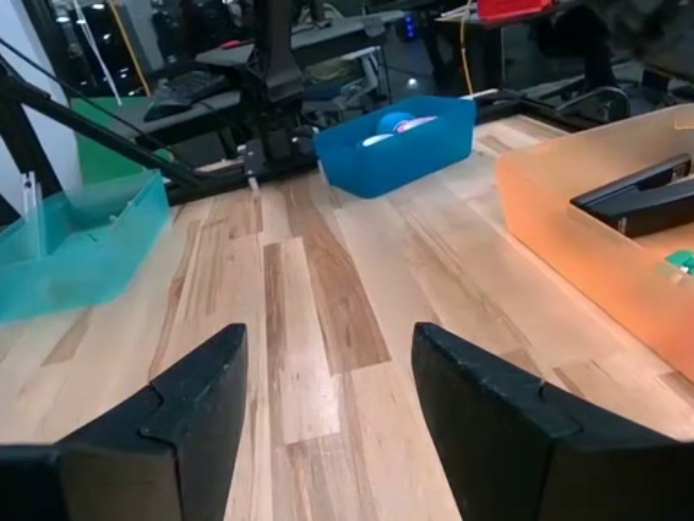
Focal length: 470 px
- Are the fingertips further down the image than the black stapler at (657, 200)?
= Yes
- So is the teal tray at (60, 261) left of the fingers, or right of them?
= left
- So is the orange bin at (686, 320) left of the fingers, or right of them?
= right
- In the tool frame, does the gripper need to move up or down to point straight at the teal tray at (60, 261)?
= down
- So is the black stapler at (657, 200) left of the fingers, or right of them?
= right
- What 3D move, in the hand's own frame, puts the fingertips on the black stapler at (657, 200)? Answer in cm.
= 27.2 to the right, 2.6 down, 25.8 forward
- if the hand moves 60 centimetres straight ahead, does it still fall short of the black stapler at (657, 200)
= No
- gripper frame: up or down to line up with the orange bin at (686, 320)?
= down
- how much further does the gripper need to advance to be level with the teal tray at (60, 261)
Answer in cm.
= 35.4
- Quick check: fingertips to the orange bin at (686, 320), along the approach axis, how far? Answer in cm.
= 11.6
